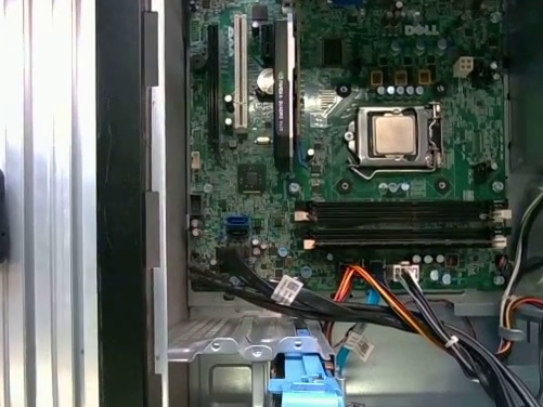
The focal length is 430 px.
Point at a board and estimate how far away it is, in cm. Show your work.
Location: (357, 47)
Edge pixels: (190, 145), (505, 145)
Span in the image = 505 - 190 = 315 px
Actual span ~ 24.3 cm
Distance from the camera = focal length * actual span / span in the image = 430 * 24.3 / 315 = 33.2 cm
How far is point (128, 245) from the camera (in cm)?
17.2
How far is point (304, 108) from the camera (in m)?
0.329
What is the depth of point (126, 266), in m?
0.172
